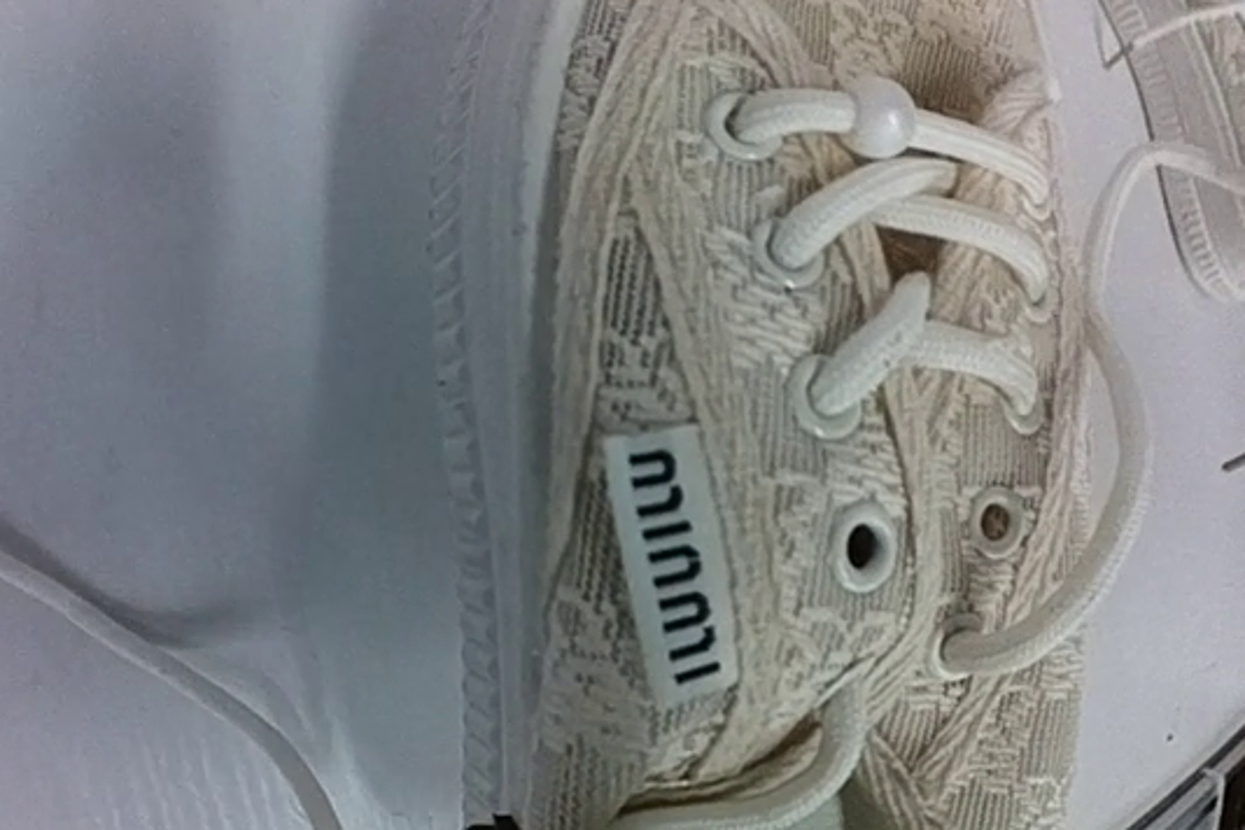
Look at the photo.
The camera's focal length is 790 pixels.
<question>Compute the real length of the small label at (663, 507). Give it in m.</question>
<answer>Around 0.026 m</answer>
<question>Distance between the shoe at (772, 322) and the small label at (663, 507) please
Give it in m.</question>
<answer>Around 0.022 m</answer>
